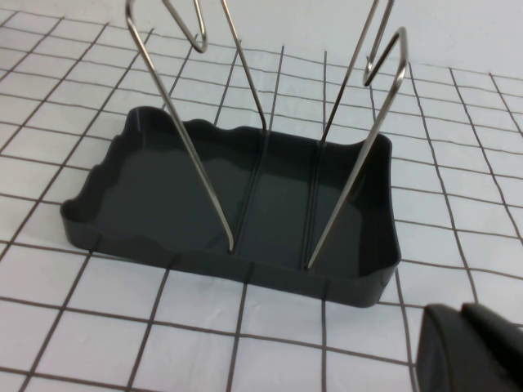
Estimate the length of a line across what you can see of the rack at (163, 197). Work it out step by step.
Real span ~ 23.0 cm
Opposite edges: (112, 143), (390, 153)
Span in pixels = sqrt((390 - 112)**2 + (153 - 143)**2) = 278 px
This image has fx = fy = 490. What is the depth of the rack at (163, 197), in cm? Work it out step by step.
Depth = focal length * real span / span in pixels = 490 * 23.0 / 278 = 40.5 cm
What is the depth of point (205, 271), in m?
0.327
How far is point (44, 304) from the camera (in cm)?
29.8
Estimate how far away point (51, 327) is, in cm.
28.8
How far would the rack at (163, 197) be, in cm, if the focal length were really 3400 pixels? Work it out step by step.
Depth = focal length * real span / span in pixels = 3400 * 23.0 / 278 = 281.3 cm
